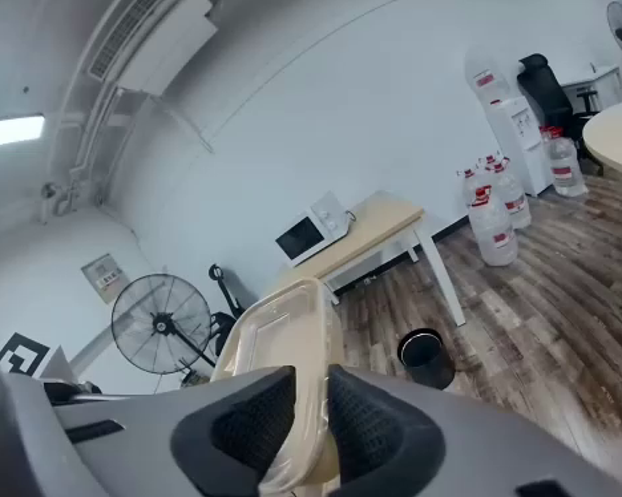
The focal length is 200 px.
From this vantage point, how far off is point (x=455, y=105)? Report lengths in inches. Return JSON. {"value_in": 59.0}
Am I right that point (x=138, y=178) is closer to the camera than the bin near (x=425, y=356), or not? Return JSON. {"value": false}
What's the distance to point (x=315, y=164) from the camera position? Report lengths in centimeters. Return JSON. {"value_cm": 191.9}
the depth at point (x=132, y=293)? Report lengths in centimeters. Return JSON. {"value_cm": 134.1}
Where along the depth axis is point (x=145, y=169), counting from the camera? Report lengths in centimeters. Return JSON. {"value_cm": 219.1}
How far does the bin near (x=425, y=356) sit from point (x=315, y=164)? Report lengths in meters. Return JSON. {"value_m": 1.818}
